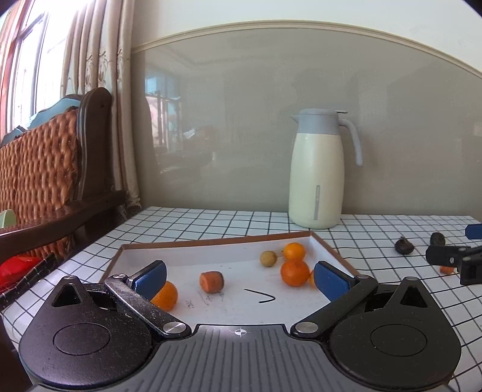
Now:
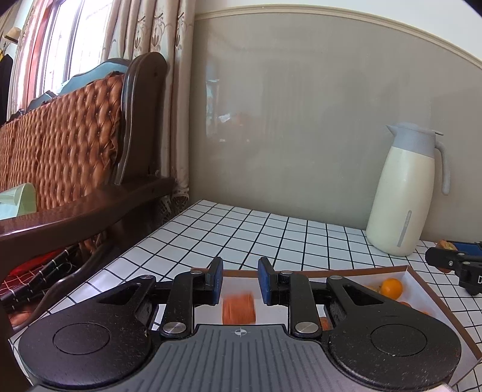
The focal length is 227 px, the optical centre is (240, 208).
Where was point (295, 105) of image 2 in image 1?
[214, 114]
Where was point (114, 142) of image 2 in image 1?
[74, 166]
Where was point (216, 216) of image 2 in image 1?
[158, 217]
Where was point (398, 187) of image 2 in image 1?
[304, 167]
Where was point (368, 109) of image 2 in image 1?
[279, 106]
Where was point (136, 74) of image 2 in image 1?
[86, 108]
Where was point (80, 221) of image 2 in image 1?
[51, 226]
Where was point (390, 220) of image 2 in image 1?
[302, 197]
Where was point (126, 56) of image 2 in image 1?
[79, 92]
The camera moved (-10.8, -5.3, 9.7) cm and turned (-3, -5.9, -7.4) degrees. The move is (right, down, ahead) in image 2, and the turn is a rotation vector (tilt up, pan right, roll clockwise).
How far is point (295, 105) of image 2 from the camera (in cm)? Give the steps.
Match in image 1: (214, 114)
Lens distortion: too large to triangulate
Depth ≈ 50.0 cm
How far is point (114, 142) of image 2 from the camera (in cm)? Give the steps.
Match in image 1: (74, 166)
Lens distortion: too large to triangulate
Depth ≈ 44.9 cm
